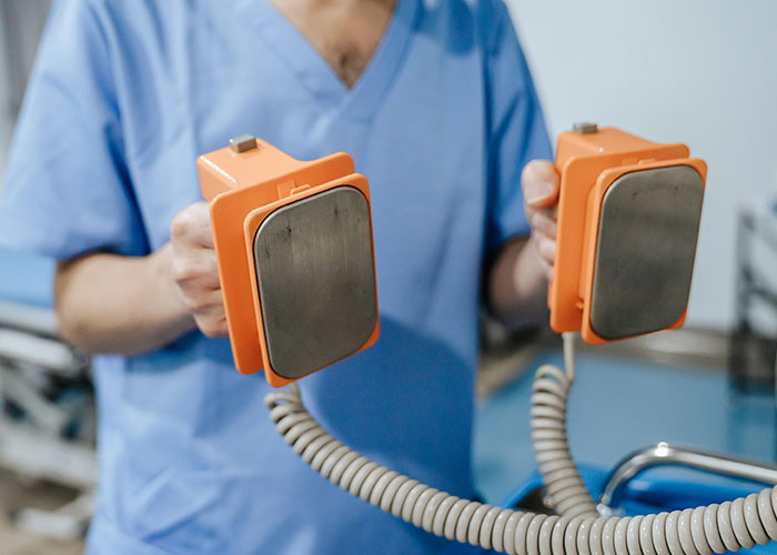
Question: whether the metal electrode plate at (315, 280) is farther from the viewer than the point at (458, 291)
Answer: no

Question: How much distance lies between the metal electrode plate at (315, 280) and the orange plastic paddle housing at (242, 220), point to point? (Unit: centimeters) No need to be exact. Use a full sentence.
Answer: A string stretched from the metal electrode plate at (315, 280) to the orange plastic paddle housing at (242, 220) would measure 6 cm.

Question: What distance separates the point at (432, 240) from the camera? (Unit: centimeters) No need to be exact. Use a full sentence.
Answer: The distance between the lens and the point at (432, 240) is 89 cm.

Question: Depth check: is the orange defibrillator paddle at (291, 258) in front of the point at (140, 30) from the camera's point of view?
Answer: yes

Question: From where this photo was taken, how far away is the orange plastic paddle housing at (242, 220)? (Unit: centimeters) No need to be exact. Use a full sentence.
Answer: Seen from the camera, the orange plastic paddle housing at (242, 220) lies at a depth of 61 cm.

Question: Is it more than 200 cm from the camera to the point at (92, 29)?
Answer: no

